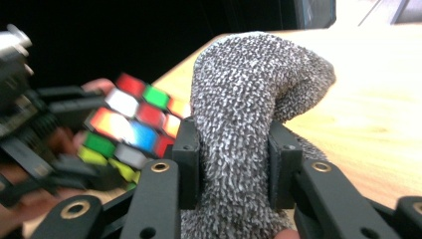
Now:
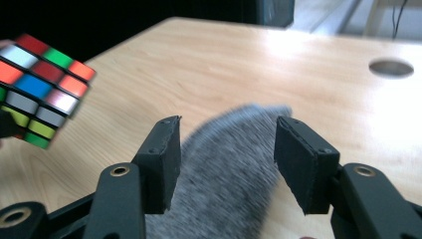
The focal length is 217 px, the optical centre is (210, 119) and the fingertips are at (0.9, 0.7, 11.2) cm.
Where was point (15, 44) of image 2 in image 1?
[116, 87]
